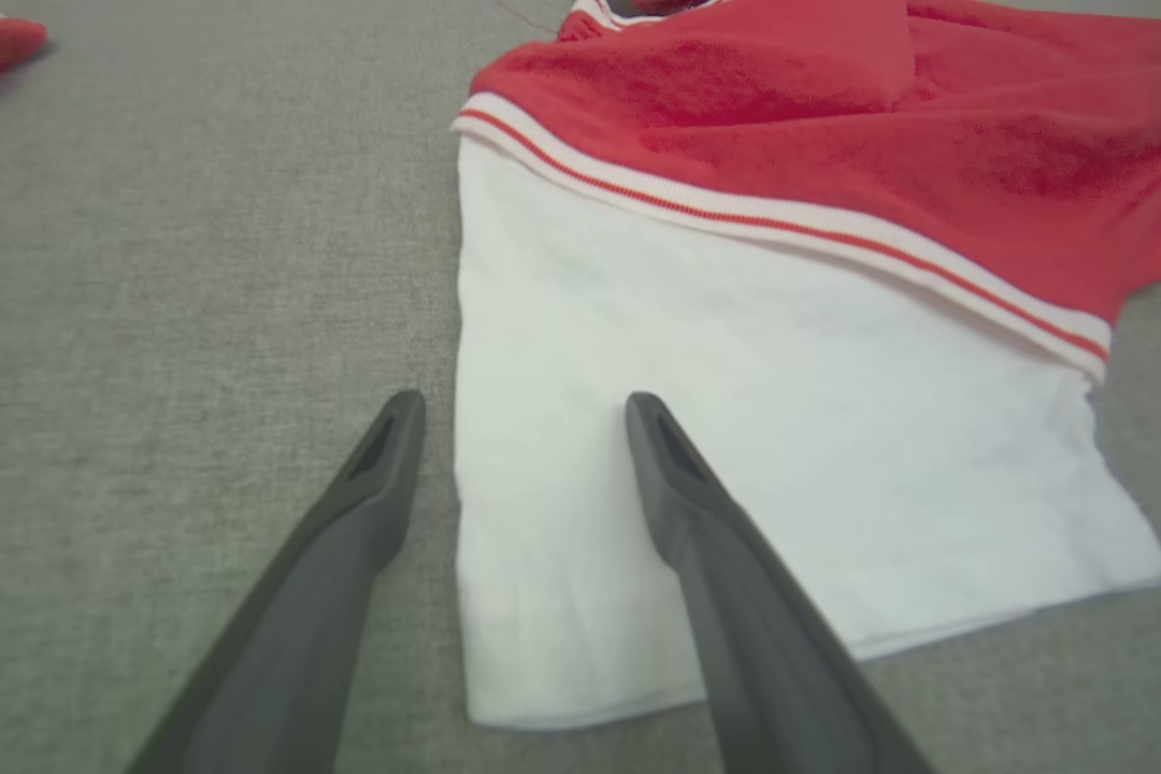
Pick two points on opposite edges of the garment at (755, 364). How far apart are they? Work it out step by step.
Real size ≈ 14.8 cm
Edge pixels: (459, 364), (1104, 364)
Size in the image = 1104 − 459 = 645 px
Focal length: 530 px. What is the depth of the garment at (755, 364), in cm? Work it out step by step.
Distance from the camera = focal length × real size ÷ size in the image = 530 × 14.8 ÷ 645 = 12.2 cm
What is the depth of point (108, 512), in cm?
9.5
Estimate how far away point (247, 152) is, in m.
0.15
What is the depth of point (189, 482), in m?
0.10
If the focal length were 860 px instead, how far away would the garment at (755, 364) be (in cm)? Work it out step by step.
Distance from the camera = focal length × real size ÷ size in the image = 860 × 14.8 ÷ 645 = 19.7 cm
